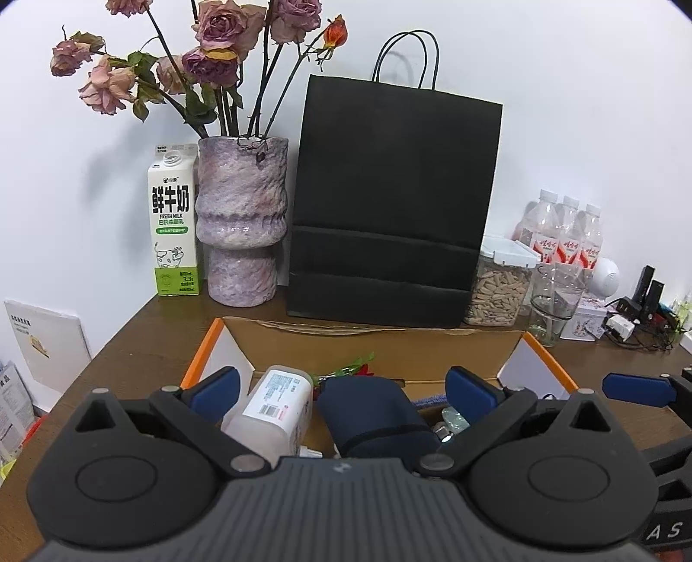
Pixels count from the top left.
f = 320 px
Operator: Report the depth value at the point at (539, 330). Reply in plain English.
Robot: 0.443 m.
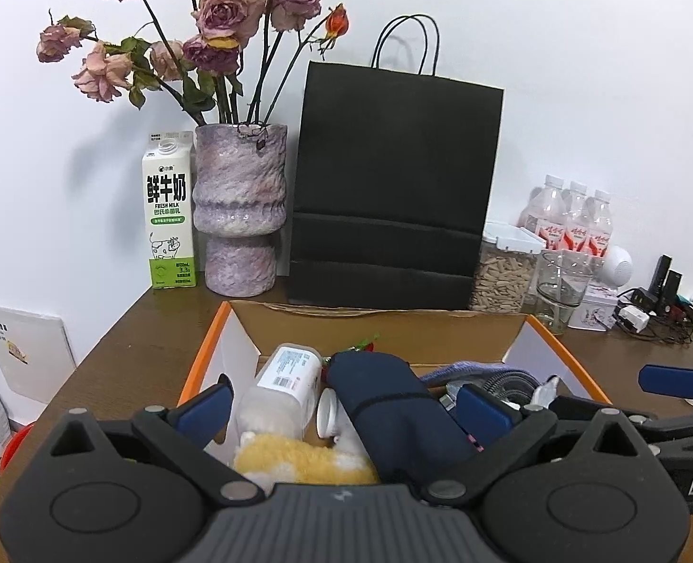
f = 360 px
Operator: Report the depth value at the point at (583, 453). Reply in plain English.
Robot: 0.062 m.
